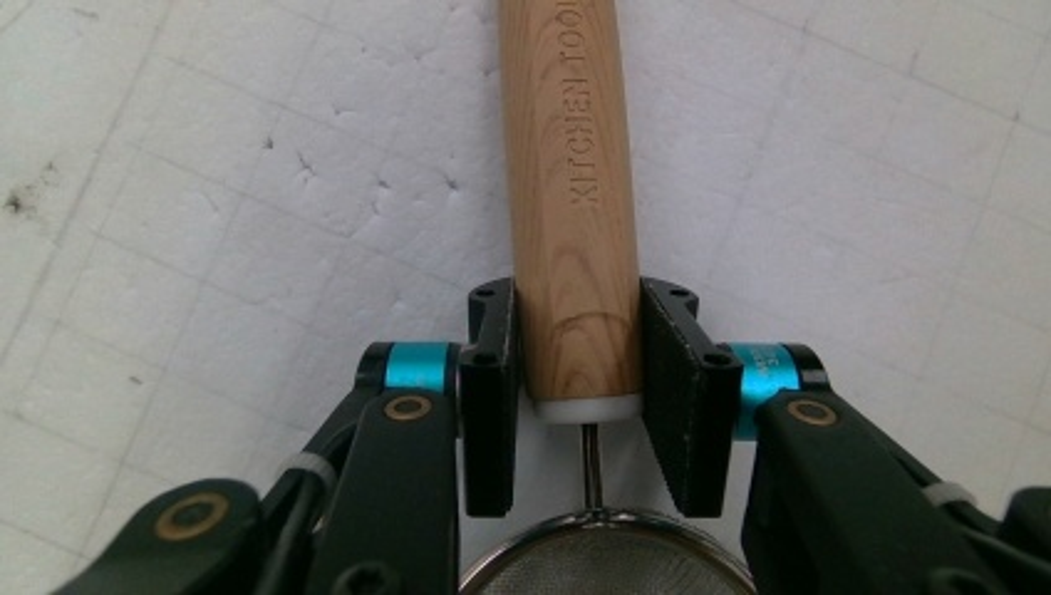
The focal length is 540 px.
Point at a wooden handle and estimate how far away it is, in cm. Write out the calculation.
Location: (558, 45)
Edge pixels: (511, 214), (629, 205)
Span in the image = sqrt((629 - 511)^2 + (214 - 205)^2) = 118 px
Actual span: about 1.9 cm
Depth = focal length * actual span / span in the image = 540 * 1.9 / 118 = 8.7 cm
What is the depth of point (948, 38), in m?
0.114
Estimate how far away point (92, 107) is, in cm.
11.1
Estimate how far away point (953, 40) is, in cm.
11.4
